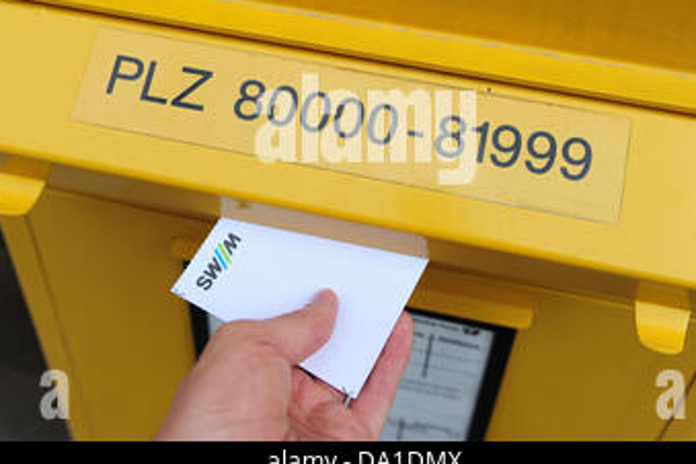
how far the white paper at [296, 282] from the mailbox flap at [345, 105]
Approx. 9.9 centimetres
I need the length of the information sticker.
Approx. 26.4 centimetres
